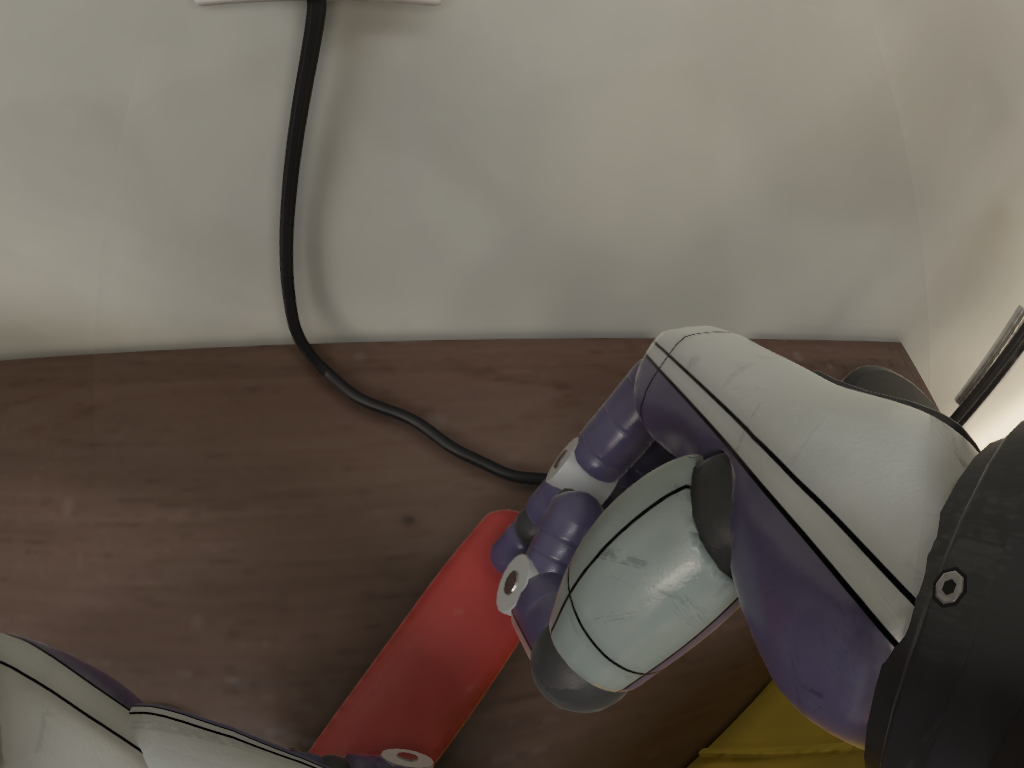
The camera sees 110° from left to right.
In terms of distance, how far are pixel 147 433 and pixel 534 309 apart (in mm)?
215

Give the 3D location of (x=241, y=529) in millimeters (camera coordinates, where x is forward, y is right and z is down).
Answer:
(208, -119, 64)

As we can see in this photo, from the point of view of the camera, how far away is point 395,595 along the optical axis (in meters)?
0.21

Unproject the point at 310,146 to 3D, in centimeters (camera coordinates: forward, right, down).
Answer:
(18.0, -7.7, -9.1)

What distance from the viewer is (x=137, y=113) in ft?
0.47

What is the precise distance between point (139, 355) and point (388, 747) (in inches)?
9.20

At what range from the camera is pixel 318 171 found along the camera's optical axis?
0.623 feet

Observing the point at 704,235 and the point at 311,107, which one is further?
the point at 704,235

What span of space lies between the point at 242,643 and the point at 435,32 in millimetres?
243

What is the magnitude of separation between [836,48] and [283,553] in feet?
1.08

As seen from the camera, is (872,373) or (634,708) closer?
(634,708)

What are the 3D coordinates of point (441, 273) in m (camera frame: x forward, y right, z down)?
(0.254, -0.034, -0.054)

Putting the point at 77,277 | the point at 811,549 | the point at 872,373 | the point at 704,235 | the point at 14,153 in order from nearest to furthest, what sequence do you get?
the point at 811,549
the point at 14,153
the point at 77,277
the point at 704,235
the point at 872,373

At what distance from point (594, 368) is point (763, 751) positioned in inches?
8.65

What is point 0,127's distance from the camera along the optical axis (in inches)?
4.73

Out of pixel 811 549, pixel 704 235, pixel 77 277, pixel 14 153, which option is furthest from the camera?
pixel 704 235

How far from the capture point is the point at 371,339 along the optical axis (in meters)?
0.28

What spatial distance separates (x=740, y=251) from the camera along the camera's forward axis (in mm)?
281

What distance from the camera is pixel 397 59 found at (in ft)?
0.52

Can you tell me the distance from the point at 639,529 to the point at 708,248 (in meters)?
0.23

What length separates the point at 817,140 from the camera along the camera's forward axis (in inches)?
8.54

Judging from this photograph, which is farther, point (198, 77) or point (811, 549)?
point (198, 77)

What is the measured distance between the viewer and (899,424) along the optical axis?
0.06m
